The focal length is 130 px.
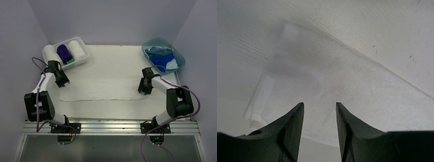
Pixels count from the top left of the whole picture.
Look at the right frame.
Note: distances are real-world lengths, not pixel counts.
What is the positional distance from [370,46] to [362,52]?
0.048ft

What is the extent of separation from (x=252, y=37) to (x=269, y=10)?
3.8 cm

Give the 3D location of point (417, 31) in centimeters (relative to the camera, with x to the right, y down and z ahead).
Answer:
(14.2, -8.1, 20.6)

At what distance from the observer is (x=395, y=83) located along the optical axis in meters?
0.24

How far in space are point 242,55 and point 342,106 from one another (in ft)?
0.46

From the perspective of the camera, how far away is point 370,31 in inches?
7.46

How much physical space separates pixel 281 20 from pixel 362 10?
0.10 metres

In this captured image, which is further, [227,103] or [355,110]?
[355,110]

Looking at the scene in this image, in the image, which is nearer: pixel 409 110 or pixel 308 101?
pixel 308 101

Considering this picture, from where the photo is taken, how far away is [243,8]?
0.14 meters

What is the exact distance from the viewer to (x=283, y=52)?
175 mm

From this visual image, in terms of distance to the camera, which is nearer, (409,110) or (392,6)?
(392,6)

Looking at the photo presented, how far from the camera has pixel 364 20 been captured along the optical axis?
0.18 meters

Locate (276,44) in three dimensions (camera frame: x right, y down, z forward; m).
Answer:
(-0.066, -0.049, 0.168)

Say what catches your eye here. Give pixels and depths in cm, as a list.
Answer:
- towel (352, 84): 22.3 cm

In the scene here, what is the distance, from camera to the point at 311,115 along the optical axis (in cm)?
23.3

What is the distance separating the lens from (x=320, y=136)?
0.853 ft

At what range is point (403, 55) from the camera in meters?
0.22
